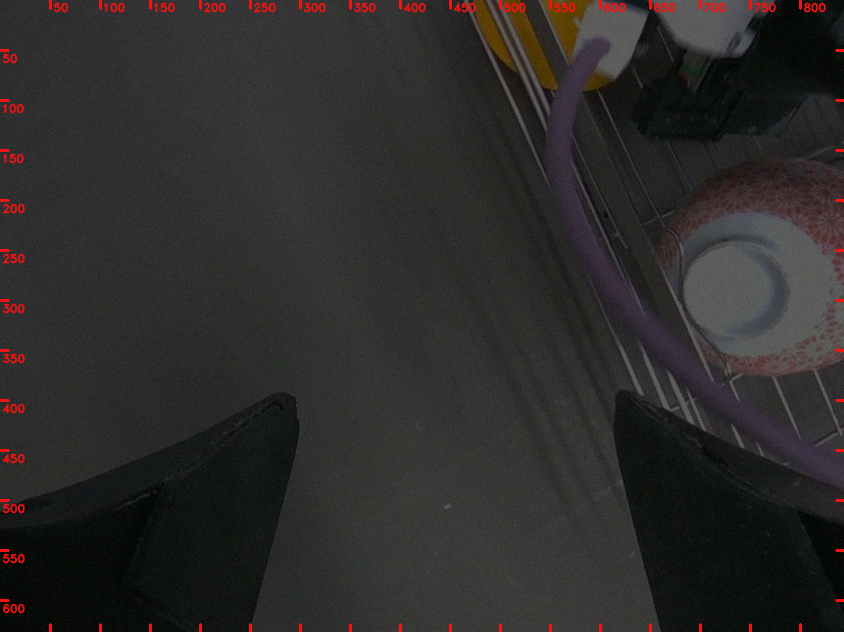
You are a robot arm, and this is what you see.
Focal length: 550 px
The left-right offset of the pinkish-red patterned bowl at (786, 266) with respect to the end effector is 14.8cm to the right.
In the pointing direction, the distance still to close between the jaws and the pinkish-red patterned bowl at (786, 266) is 9.8cm.
